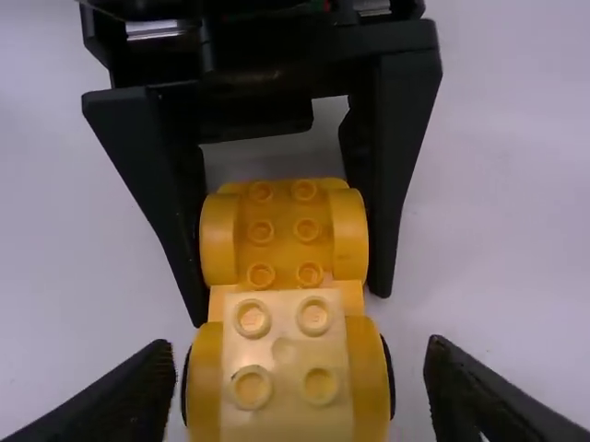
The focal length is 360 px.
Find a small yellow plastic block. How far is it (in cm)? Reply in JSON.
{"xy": [286, 372], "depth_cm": 9.1}
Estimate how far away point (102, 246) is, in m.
0.15
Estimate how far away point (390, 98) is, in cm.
10.6
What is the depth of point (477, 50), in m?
0.20
